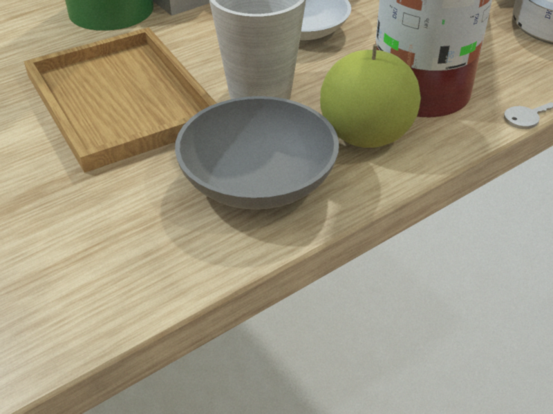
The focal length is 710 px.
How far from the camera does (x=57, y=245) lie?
0.425 meters

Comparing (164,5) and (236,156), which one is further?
(164,5)

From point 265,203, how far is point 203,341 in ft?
0.288

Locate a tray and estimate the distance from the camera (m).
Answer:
(117, 96), 0.534 m

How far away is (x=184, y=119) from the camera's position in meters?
0.496

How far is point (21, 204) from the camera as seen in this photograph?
1.483 feet

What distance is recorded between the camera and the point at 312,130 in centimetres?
47.7

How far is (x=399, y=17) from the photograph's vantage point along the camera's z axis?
1.563 feet

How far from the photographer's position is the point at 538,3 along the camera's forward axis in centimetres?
57.8

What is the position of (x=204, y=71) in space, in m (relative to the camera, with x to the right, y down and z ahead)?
(-0.057, -0.108, 0.565)

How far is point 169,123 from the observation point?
1.615ft

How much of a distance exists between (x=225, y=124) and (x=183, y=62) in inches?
4.50

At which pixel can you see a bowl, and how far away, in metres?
(256, 151), 0.484 metres

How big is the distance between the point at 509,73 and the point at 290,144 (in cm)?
20.0

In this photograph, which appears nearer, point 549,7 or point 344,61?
point 344,61

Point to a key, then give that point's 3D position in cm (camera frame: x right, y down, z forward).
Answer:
(525, 116), at (18.0, -6.6, 51.3)

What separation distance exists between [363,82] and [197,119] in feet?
0.366

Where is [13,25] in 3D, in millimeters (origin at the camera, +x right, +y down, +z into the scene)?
(-230, -158, 620)

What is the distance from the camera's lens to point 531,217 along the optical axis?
180.4cm

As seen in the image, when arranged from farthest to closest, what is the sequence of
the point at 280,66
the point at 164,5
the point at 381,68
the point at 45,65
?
the point at 164,5 → the point at 45,65 → the point at 280,66 → the point at 381,68
